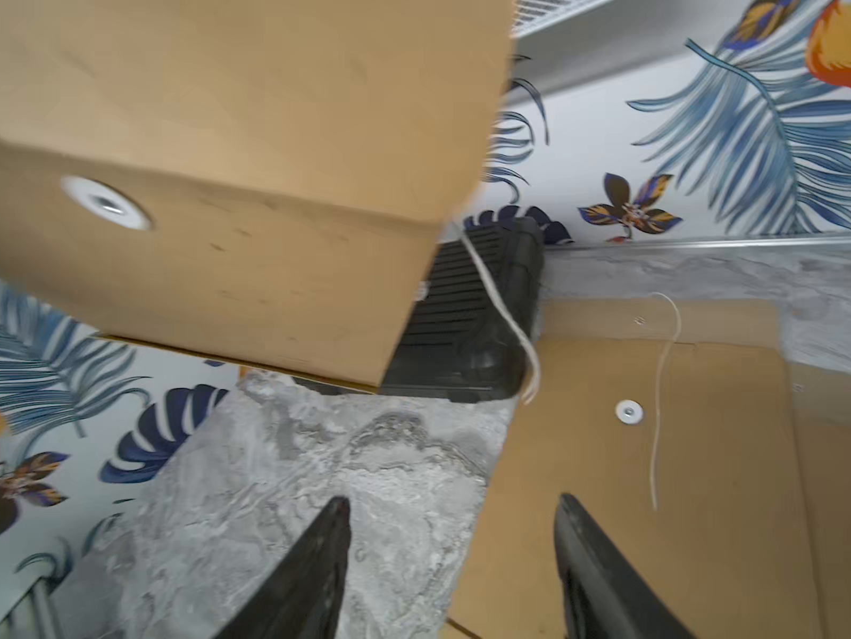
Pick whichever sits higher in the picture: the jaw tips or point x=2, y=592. The jaw tips are higher in the picture.
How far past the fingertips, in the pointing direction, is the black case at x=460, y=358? About 28.0 cm along the axis.
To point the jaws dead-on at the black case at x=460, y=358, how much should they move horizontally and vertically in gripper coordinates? It's 0.5 cm to the right and 13.7 cm down.
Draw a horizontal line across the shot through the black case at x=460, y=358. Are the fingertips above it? No.
